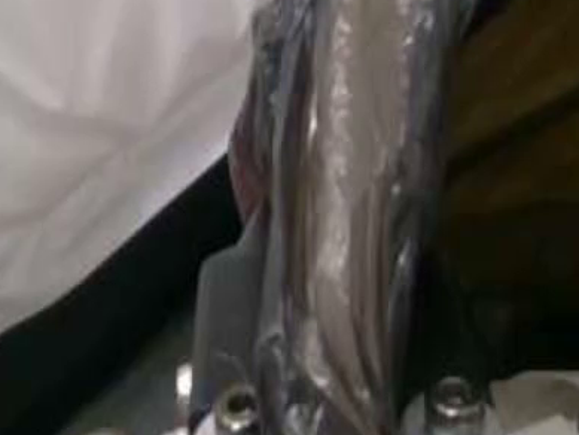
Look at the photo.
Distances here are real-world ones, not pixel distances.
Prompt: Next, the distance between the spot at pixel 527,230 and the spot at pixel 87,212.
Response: 19.2 cm.

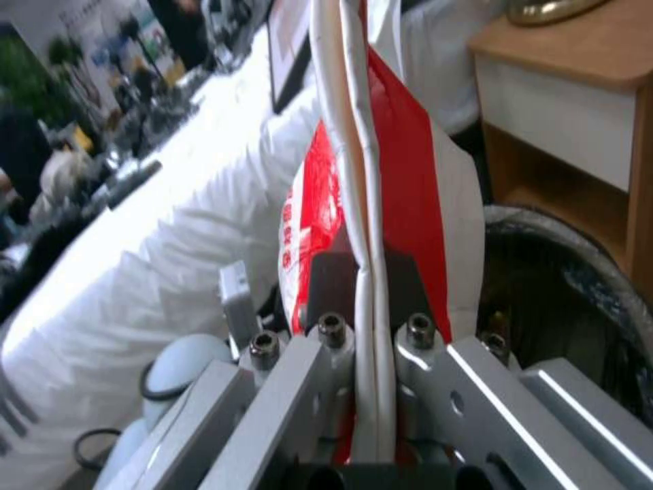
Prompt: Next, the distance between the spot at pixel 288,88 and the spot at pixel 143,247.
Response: 44.1 cm.

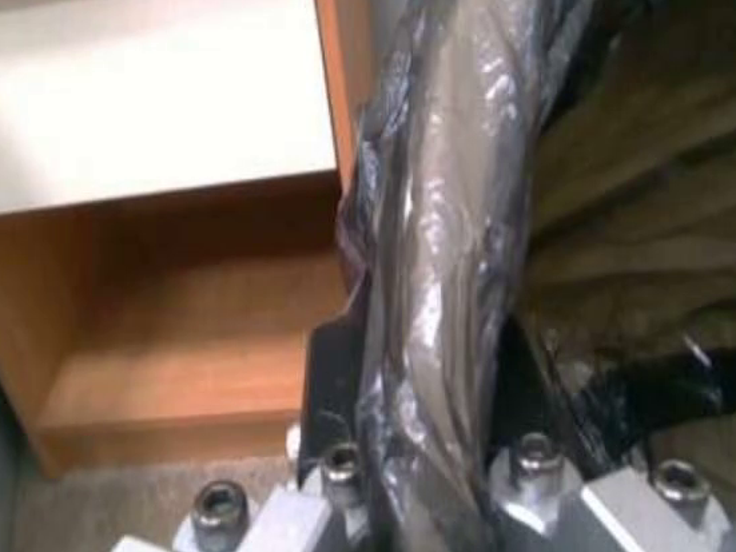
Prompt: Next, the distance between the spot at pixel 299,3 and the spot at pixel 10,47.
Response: 22.1 cm.

